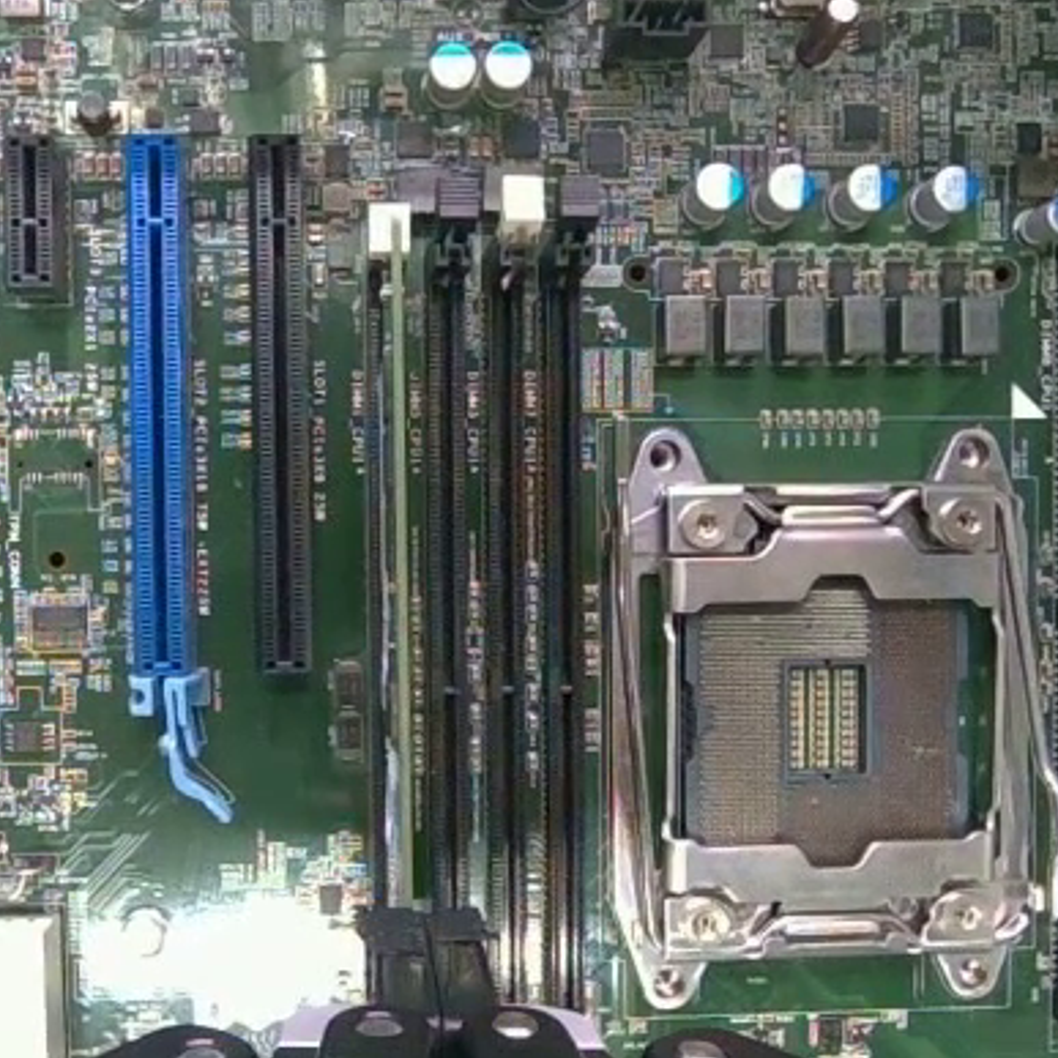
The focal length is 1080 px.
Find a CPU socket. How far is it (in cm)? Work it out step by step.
Position in the image: (829, 758)
Endpoints: (832, 485), (840, 952)
Span in pixels = sqrt((840 - 832)**2 + (952 - 485)**2) = 467 px
Physical span ~ 8.3 cm
Depth = focal length * physical span / span in pixels = 1080 * 8.3 / 467 = 19.2 cm
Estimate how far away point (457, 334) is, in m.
0.187
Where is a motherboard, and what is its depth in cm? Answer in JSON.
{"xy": [198, 449], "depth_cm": 18.9}
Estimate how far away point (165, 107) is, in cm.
18.8
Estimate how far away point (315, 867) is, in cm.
19.1
